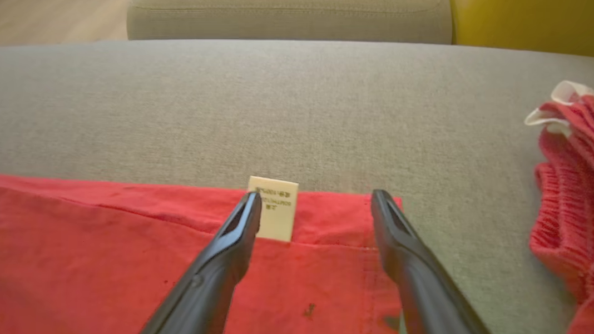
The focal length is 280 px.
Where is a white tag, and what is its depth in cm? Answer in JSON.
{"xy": [274, 205], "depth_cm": 16.0}
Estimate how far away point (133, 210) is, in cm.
15.5
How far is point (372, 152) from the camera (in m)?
0.20
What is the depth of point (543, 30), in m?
0.36
